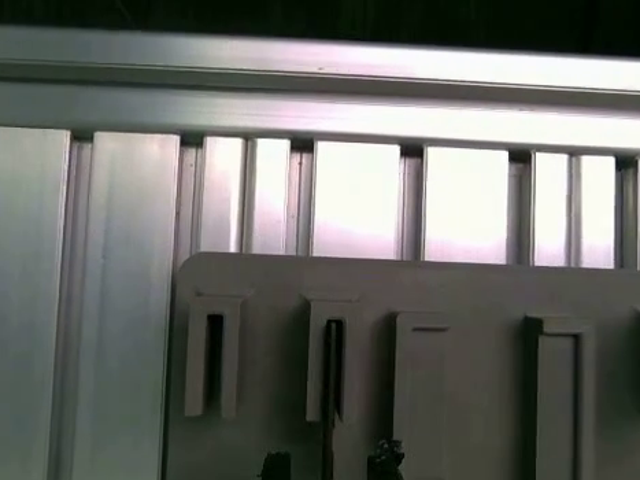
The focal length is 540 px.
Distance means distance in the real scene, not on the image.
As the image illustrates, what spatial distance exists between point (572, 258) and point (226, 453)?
0.457ft

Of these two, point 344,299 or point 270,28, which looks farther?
point 270,28

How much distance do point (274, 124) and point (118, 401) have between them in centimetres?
11.1

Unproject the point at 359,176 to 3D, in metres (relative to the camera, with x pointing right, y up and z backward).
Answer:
(0.014, 0.023, -0.195)

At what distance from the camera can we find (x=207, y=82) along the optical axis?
19.4 centimetres

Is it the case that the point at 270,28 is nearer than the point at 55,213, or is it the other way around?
the point at 55,213

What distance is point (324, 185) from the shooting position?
19.3 centimetres

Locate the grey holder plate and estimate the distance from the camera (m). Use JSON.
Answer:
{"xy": [474, 301], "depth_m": 0.188}

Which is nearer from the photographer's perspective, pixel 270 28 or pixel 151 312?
pixel 151 312

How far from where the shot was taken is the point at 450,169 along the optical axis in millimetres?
197

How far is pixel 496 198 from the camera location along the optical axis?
0.197 m

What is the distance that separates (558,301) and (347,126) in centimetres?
9.5

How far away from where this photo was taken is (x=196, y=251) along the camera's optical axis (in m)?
0.189

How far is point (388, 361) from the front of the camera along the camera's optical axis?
0.184m

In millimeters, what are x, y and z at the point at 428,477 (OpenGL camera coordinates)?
(35, -76, -174)

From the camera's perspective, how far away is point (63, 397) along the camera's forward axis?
0.183 meters

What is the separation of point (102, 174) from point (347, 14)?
0.976 meters

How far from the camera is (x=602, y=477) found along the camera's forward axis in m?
0.187
